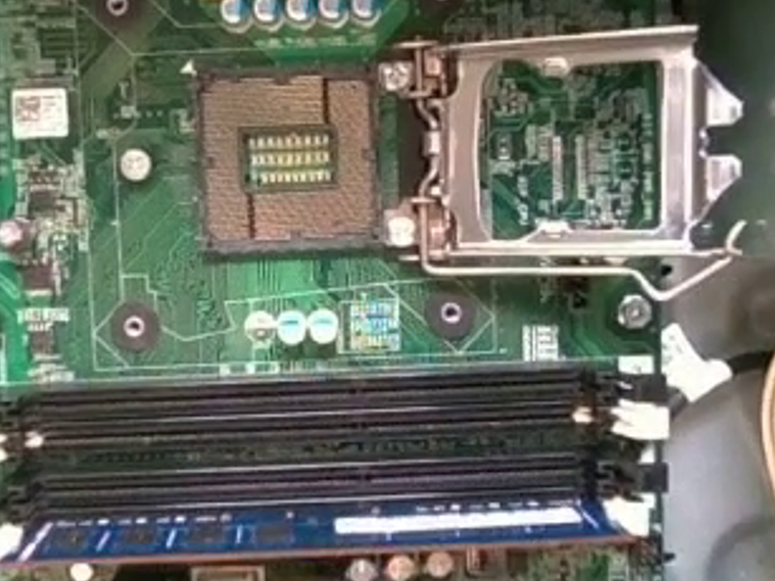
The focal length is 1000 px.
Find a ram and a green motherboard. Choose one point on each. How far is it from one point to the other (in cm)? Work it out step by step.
Ram: pixel (319, 526), depth ≈ 22.3 cm
Green motherboard: pixel (102, 238), depth ≈ 23.5 cm
Gap in the image plane ≈ 8.2 cm
Depth gap = 23.5 - 22.3 = 1.2 cm
Distance = √(gap in the image plane² + depth gap²) = √(8.2² + 1.2²) = 8.3 cm
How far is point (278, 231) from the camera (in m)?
0.233
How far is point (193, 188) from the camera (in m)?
0.234
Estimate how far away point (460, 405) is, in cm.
23.2
